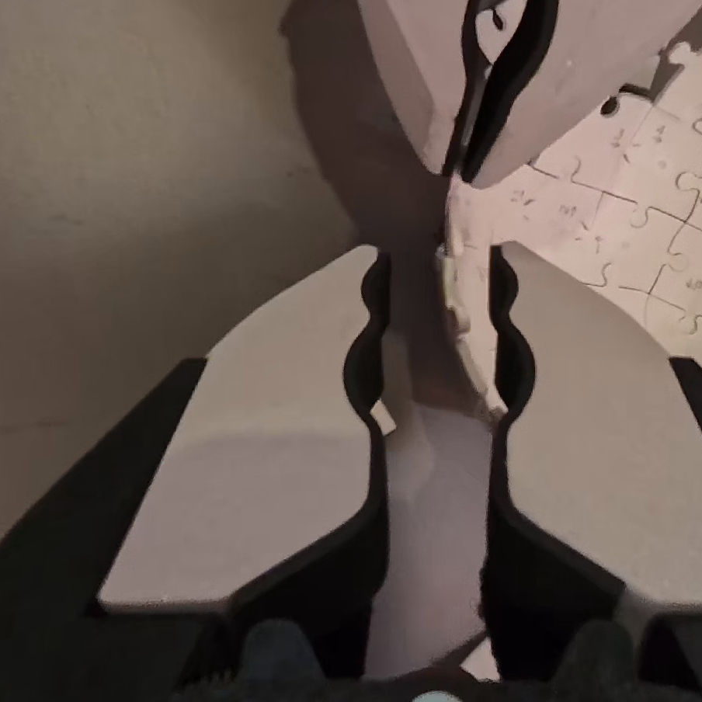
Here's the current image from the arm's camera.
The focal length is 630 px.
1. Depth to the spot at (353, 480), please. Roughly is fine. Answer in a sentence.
In this image, the depth of the spot at (353, 480) is roughly 8 centimetres.
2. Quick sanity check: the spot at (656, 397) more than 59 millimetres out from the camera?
Yep.
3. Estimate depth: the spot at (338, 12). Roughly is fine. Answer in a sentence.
The camera sees the spot at (338, 12) at a depth of 17 centimetres.
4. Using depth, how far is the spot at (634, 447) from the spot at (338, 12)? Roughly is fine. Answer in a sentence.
The segment joining the spot at (634, 447) and the spot at (338, 12) has a length of 15 centimetres.
